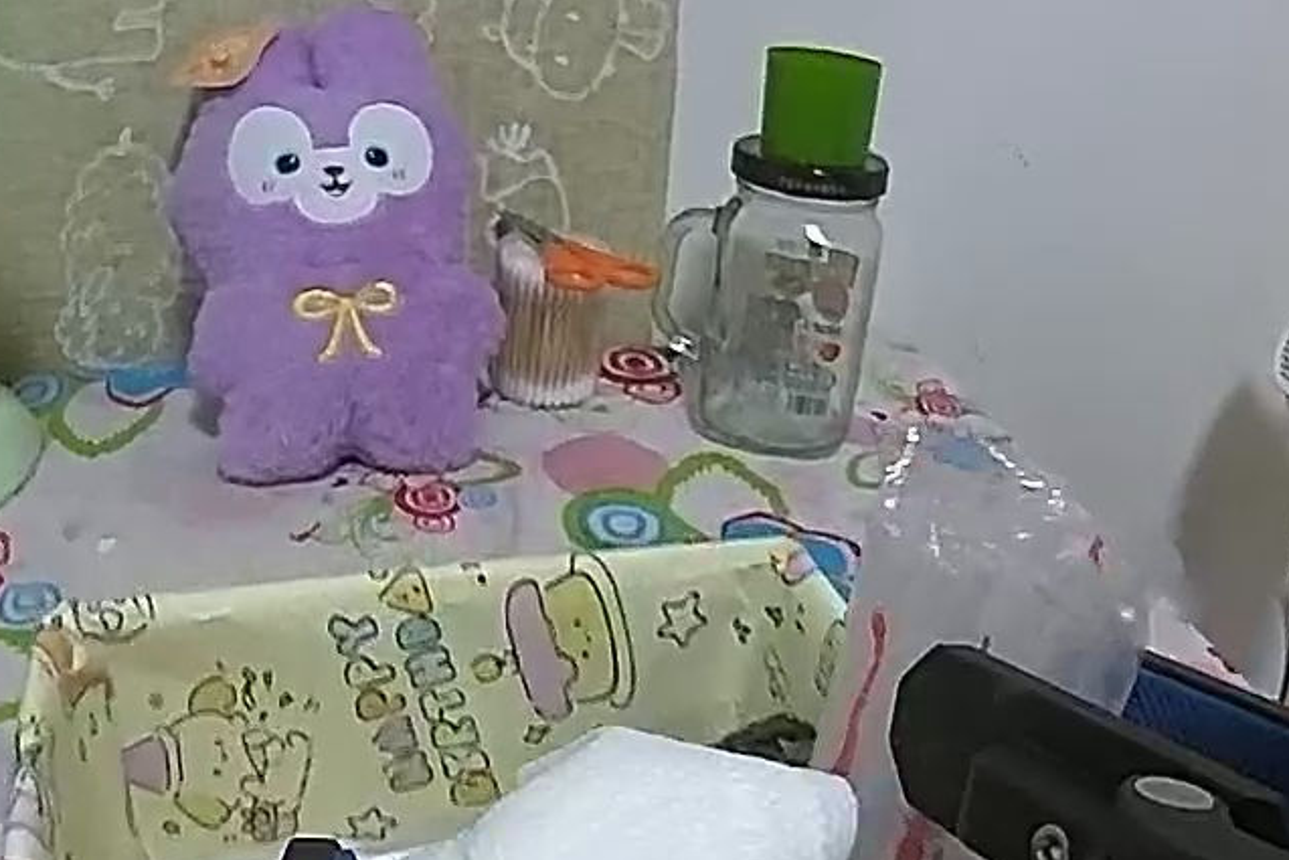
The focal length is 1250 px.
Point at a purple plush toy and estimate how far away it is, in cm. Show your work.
Location: (347, 332)
Opposite edges: (195, 264), (468, 230)
Span in the image = √((468 − 195)² + (264 − 230)²) = 275 px
Actual span ≈ 12.1 cm
Distance from the camera = focal length × actual span ÷ span in the image = 1250 × 12.1 ÷ 275 = 55.0 cm
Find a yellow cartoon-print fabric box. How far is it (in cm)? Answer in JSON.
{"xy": [191, 733], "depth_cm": 29.9}
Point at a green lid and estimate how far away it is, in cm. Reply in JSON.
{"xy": [820, 94], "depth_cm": 50.0}
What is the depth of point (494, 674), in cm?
31.2
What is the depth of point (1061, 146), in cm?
68.2
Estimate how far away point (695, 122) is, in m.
0.633
